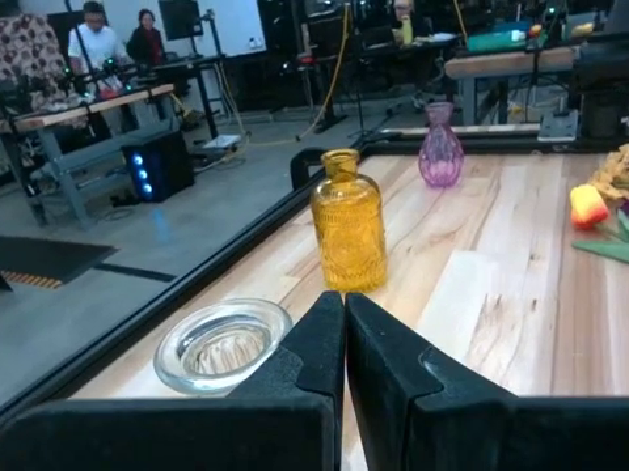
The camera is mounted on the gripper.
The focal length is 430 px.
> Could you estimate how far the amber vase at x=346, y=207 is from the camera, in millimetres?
Looks like 365 millimetres.
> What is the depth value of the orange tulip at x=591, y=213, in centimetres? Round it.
The depth is 42 centimetres.
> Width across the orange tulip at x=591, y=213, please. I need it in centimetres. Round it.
Probably around 3 centimetres.
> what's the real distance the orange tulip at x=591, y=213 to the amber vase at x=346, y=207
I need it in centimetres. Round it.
Straight line: 26 centimetres.
